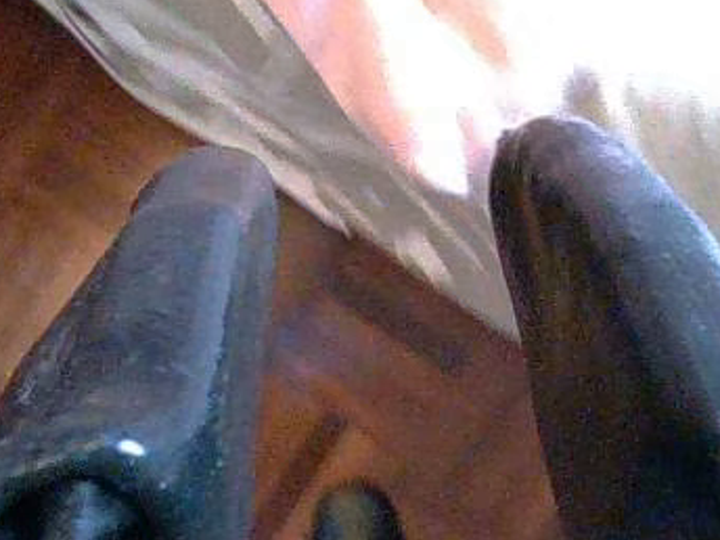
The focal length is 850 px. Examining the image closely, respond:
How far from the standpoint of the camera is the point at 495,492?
0.68m

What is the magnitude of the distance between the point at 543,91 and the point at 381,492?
0.50 metres

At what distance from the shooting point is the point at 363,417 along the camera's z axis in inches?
26.69

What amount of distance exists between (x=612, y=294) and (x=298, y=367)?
616 millimetres

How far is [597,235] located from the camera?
71 millimetres

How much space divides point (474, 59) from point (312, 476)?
50.4 cm

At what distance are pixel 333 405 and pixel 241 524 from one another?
61.4 centimetres

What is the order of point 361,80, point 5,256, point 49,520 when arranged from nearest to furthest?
point 49,520 < point 361,80 < point 5,256

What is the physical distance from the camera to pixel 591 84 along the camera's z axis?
0.762 ft

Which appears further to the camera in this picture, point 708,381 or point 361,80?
point 361,80

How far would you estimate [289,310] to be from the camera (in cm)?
67.1

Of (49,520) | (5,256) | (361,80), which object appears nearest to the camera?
(49,520)

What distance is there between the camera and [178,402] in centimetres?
5.9

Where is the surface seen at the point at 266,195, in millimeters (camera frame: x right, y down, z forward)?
(-10, -8, 89)

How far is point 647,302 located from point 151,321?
0.124 feet

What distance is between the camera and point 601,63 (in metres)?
0.23

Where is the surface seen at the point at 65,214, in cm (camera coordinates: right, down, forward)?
(-23.8, -4.4, 67.4)

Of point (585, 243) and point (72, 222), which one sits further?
point (72, 222)

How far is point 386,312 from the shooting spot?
676 millimetres

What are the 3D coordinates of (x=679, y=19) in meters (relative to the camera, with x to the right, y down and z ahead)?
(0.087, -0.068, 0.227)

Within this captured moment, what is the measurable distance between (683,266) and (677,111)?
0.19m

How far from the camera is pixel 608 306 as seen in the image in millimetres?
68
